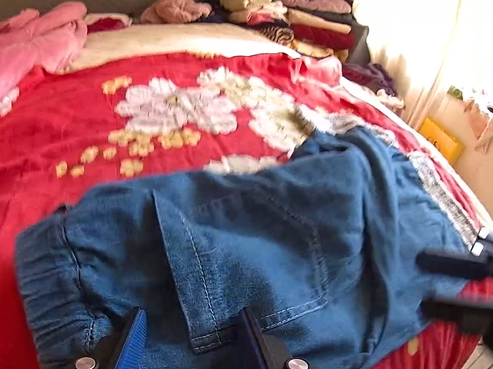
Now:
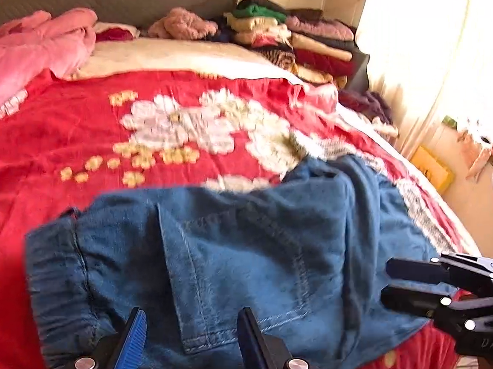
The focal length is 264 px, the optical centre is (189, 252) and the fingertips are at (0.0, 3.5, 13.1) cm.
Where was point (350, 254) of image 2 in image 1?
[371, 230]
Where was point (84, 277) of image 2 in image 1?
[76, 274]
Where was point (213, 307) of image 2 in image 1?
[224, 300]
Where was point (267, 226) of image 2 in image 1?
[277, 208]
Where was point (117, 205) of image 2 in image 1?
[109, 195]
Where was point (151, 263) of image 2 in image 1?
[150, 256]
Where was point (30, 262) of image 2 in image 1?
[21, 264]
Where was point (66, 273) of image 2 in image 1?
[56, 271]
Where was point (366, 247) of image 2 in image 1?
[388, 220]
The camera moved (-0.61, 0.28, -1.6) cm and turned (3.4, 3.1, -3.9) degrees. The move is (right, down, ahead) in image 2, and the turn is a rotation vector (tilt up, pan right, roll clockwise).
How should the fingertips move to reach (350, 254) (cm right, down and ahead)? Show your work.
Match in image 1: (371, 230)
Lens distortion: too large to triangulate
Depth by eye ≈ 20.2 cm
Right of the camera ≈ 14.2 cm
Down from the camera ≈ 0.2 cm
Offset = (right, down, depth) − fingertips = (14.2, 0.2, 20.2) − (0.0, 3.5, 13.1) = (14.2, -3.3, 7.1) cm
Between the fingers? no
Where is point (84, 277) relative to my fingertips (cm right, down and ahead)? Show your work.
Match in image 1: (76, 274)
Lens distortion: small
With the camera's turn undone = (76, 274) rotated by (-3.4, -3.1, 3.9) degrees = (56, 282)
Shift in x = 56 − 84 = -28 px
Pixels from centre = 56 − 189 = -133 px
Depth = (focal length × move right − pixels from centre × move ahead) ÷ shift = (264 × (-0.61) − (-133) × (-1.6)) ÷ (-28) = (-161.04 − 212.8) ÷ (-28) = -373.84 ÷ (-28) = 13.4 cm
Right of the camera ≈ -5.7 cm
Down from the camera ≈ 1.4 cm
Offset = (right, down, depth) − fingertips = (-5.7, 1.4, 13.4) − (0.0, 3.5, 13.1) = (-5.7, -2.1, 0.3) cm
Between the fingers? no
